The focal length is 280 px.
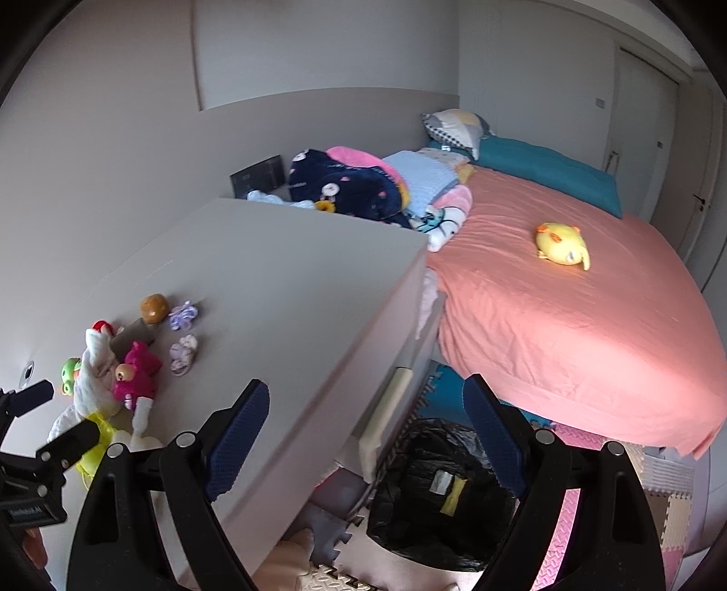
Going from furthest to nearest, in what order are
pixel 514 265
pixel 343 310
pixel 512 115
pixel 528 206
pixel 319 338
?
pixel 512 115 → pixel 528 206 → pixel 514 265 → pixel 343 310 → pixel 319 338

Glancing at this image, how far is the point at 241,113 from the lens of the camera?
19.70 inches

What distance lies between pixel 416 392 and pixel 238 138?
2.959 ft

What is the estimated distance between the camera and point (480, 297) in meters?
0.729

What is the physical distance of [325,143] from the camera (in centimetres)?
81.2

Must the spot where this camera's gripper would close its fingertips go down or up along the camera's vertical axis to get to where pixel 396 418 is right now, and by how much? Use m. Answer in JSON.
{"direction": "down", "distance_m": 0.240}

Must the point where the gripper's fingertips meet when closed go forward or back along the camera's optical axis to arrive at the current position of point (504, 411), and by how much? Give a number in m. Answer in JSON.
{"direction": "back", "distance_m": 0.044}

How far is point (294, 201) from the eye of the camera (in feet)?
2.232

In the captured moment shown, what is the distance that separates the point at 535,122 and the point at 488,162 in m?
1.273

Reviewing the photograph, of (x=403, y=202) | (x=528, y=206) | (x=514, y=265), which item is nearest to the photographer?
(x=403, y=202)

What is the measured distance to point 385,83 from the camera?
964 mm

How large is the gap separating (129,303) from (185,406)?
0.759ft

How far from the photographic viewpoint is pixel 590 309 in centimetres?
63.5

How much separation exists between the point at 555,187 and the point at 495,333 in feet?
4.391

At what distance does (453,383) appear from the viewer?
1.029 meters

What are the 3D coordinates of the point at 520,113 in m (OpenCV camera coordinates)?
(1.491, -1.862, 1.890)

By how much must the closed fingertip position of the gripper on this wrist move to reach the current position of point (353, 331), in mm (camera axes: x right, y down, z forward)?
(-12, -14, 128)

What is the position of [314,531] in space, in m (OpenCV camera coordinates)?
(-0.161, 0.700, 0.652)

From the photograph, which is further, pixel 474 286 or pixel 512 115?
pixel 512 115

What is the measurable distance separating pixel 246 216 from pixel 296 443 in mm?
404

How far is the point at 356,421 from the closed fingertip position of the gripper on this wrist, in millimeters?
253

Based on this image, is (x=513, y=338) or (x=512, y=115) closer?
(x=513, y=338)

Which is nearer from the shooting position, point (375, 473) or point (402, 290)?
point (402, 290)

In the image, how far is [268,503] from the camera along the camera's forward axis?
0.183m

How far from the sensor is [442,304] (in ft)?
2.481

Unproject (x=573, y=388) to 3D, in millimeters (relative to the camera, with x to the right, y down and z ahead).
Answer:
(665, 258, 684)

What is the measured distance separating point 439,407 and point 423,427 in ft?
0.973
